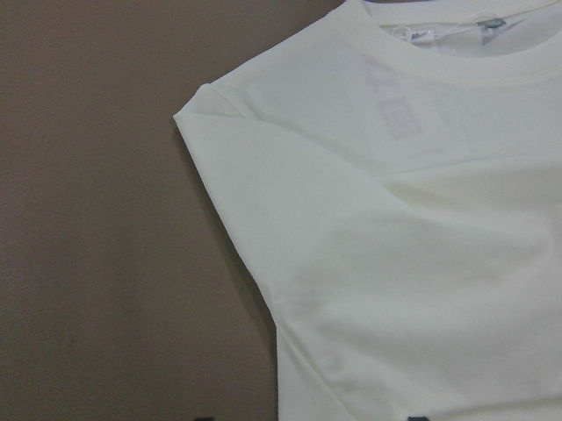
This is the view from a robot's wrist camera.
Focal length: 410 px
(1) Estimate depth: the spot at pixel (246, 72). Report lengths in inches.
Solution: 10.8 inches
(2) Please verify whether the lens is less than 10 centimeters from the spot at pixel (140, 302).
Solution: no
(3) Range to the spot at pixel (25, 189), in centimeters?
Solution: 24.6 centimeters
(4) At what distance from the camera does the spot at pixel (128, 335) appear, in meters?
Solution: 0.203 meters
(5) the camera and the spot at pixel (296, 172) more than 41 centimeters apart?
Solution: no
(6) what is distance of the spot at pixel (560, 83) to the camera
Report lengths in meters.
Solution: 0.255 meters
